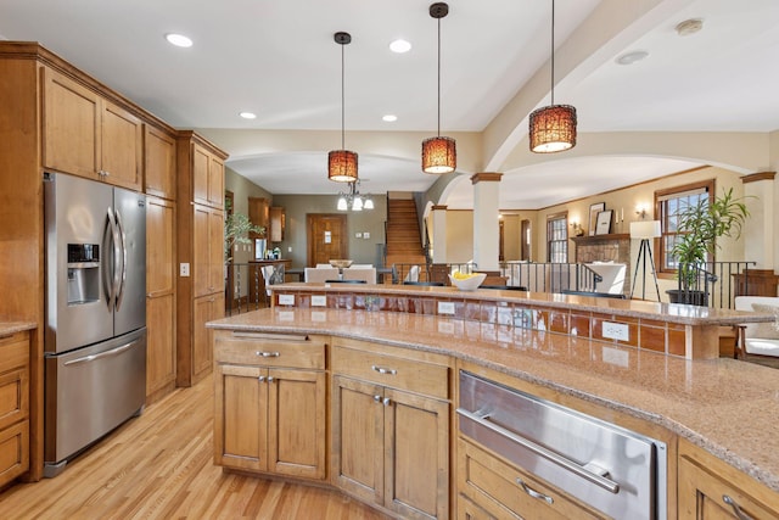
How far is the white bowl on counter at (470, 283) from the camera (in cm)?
248.0
